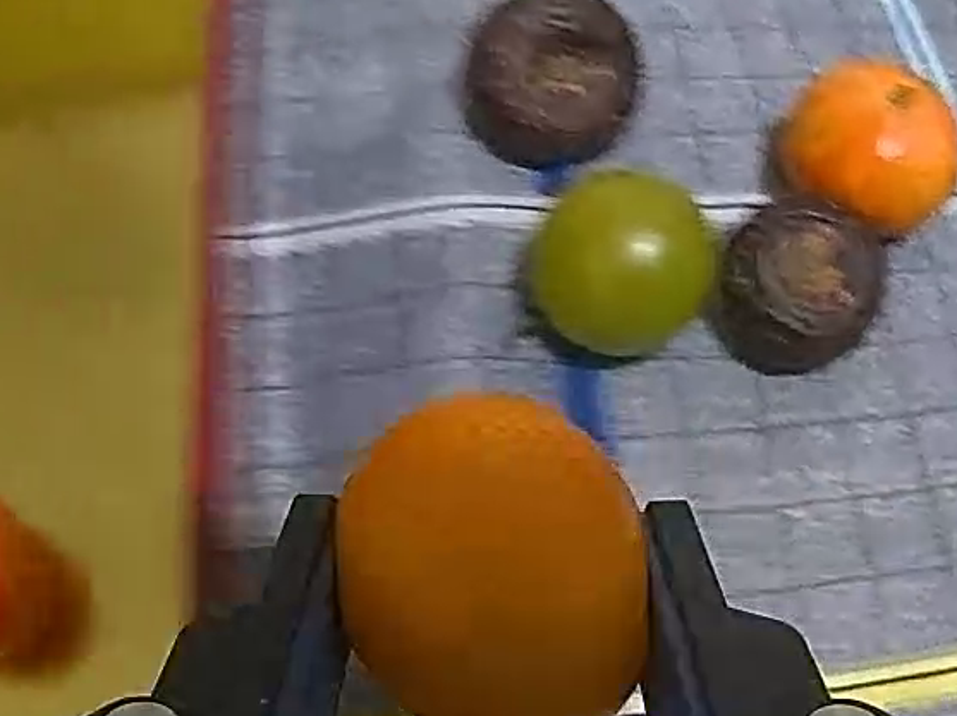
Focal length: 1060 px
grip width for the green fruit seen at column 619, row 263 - 0.034 meters
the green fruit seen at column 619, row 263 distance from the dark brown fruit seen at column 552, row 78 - 0.053 meters
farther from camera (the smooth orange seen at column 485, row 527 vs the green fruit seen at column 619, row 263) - the green fruit
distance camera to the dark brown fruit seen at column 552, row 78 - 0.226 meters
